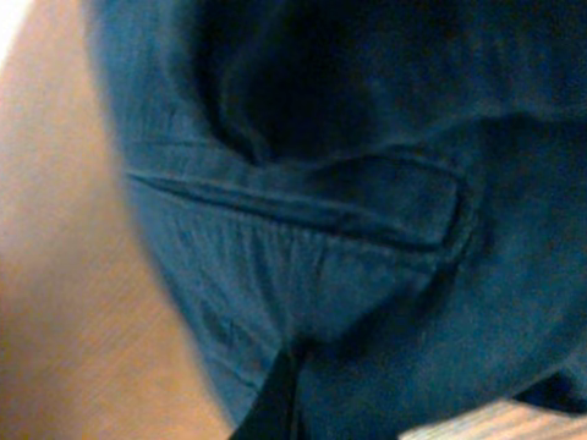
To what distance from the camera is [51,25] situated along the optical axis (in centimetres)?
26.2

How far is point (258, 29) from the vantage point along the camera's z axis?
0.623ft

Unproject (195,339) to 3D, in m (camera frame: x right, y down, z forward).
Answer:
(-0.056, 0.068, 0.230)

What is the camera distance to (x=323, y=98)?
0.183 metres

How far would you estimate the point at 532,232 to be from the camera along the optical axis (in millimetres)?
138

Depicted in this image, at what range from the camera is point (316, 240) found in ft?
0.562

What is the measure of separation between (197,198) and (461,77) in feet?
0.453

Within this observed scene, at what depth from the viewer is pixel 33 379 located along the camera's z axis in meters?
0.327

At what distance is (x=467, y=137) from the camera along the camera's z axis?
15.2 centimetres

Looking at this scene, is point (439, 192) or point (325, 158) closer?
point (439, 192)

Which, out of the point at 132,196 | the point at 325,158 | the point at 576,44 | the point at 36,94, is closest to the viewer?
the point at 576,44

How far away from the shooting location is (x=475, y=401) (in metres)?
0.147

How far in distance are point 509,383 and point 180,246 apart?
16.8 cm

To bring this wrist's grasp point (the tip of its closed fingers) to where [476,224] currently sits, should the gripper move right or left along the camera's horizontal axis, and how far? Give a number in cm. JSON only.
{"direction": "right", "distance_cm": 6.5}

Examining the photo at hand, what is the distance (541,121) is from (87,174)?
0.256 metres

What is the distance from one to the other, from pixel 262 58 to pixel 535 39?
0.117m

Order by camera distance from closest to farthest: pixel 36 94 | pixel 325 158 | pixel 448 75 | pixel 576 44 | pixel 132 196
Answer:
pixel 576 44, pixel 448 75, pixel 325 158, pixel 132 196, pixel 36 94

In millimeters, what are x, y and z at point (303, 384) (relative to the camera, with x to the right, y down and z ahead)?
(2, 30, 71)

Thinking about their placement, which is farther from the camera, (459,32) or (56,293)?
(56,293)

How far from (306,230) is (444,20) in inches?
4.01

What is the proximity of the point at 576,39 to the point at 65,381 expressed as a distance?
0.370m

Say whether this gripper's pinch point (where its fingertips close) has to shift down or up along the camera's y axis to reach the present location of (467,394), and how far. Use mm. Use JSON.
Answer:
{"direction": "down", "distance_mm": 32}

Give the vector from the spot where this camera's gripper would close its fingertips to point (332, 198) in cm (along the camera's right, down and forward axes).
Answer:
(1.2, -4.3, 7.9)

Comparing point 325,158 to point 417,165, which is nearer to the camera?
point 417,165

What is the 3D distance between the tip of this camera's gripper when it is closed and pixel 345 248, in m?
0.075

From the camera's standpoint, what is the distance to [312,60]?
18.4 centimetres

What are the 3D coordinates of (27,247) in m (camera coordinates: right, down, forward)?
(-0.199, 0.021, 0.308)
